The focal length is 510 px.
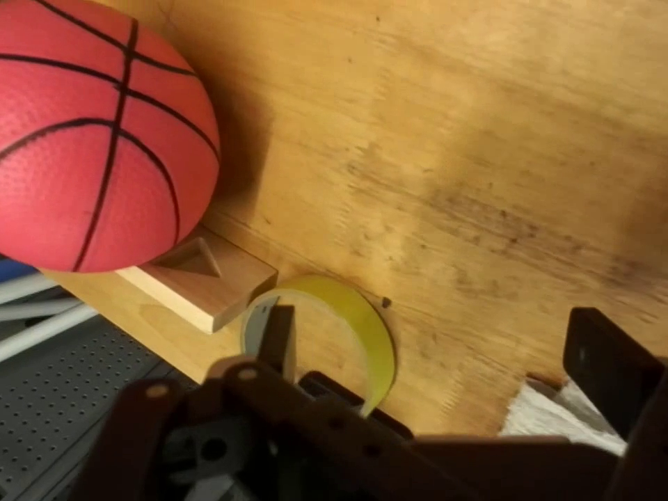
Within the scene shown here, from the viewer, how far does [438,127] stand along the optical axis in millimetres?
205

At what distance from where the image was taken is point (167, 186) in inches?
8.23

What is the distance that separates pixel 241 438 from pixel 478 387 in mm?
159

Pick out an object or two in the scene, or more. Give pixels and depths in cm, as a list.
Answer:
- wooden block (209,279): 26.6 cm
- ball (69,139): 18.3 cm
- yellow tape roll (376,341): 24.8 cm

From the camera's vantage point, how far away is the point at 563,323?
0.681ft

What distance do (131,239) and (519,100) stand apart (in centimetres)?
16.2

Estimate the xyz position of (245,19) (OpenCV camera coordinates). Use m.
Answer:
(-0.040, -0.105, 0.234)

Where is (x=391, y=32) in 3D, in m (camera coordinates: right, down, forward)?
(0.022, -0.085, 0.200)

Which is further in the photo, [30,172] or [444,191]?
[444,191]

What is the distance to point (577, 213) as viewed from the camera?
18.9 cm

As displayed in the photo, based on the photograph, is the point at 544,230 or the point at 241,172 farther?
the point at 241,172

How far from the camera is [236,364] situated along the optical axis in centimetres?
11.7

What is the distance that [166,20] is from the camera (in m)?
0.26

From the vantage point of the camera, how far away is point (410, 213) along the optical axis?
0.23m

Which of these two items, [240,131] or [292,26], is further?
[240,131]

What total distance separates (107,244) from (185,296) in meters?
0.05

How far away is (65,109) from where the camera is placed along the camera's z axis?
0.18 m

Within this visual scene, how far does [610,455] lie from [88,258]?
0.646 feet
